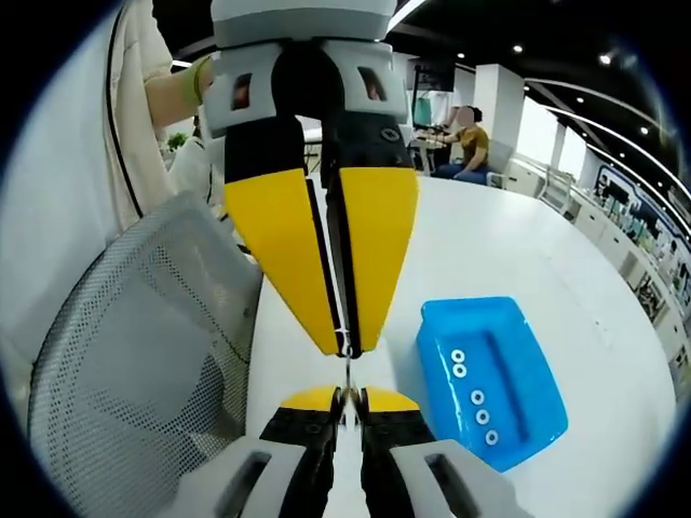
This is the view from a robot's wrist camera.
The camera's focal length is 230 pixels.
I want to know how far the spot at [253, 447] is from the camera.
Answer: approximately 48 mm
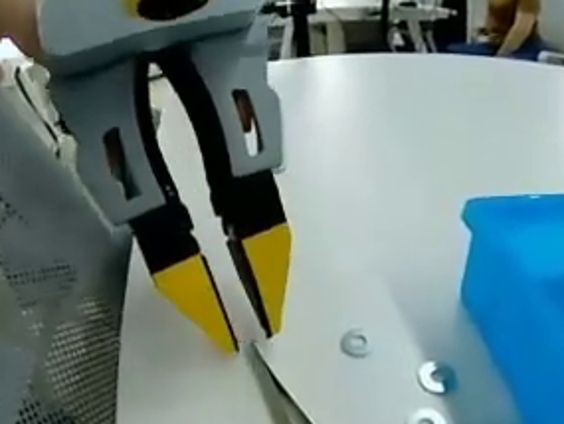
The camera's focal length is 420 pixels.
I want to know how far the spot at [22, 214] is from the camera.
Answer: approximately 210 mm
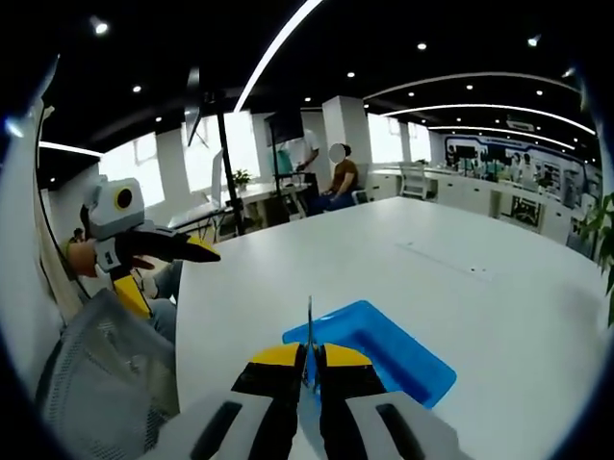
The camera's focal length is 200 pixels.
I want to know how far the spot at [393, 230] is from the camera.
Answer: approximately 624 mm
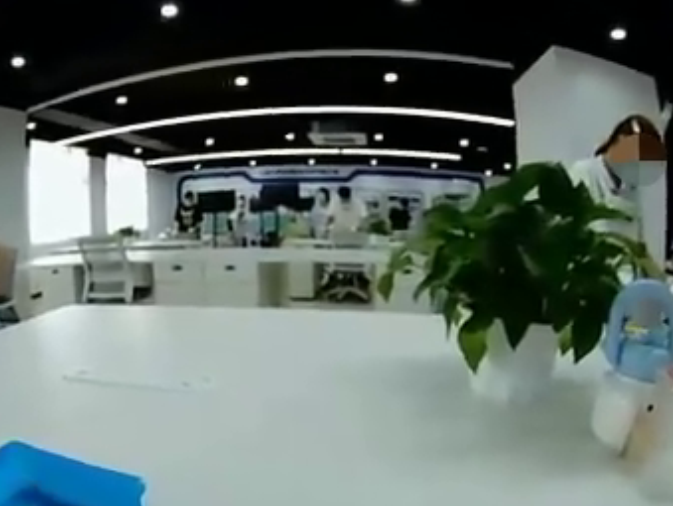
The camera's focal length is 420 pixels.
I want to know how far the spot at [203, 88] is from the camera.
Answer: approximately 4293 mm
